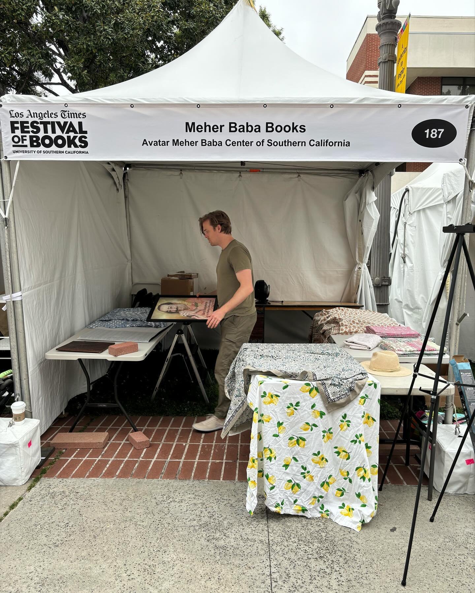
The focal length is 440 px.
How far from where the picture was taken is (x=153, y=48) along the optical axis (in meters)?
9.14

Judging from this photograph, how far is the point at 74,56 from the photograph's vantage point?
848 centimetres

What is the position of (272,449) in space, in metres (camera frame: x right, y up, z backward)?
(0.21, -0.89, -2.58)

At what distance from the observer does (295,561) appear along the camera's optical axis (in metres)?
2.28

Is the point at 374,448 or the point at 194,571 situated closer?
the point at 194,571

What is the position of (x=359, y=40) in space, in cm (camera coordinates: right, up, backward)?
(472, 992, -1705)

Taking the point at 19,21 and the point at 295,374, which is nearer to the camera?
the point at 295,374

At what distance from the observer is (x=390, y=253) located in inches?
312

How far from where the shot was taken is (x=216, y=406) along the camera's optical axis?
404 cm

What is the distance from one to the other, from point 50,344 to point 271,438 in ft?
7.31

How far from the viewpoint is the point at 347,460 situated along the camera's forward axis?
2.61m

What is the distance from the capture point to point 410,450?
11.4 ft

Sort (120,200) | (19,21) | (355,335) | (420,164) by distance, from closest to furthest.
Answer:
(355,335) < (120,200) < (19,21) < (420,164)

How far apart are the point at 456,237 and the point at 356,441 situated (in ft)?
4.22

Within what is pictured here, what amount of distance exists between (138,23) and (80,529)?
28.6 ft

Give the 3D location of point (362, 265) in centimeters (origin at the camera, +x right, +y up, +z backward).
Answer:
(164, 41, -580)

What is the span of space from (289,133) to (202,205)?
10.4 feet

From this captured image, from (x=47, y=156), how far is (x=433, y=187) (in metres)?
5.64

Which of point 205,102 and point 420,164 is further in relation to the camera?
point 420,164

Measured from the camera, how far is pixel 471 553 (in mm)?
2355

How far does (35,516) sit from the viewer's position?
263 centimetres

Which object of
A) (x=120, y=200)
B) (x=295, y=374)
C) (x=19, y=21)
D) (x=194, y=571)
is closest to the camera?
(x=194, y=571)

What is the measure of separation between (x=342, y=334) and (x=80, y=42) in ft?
25.0
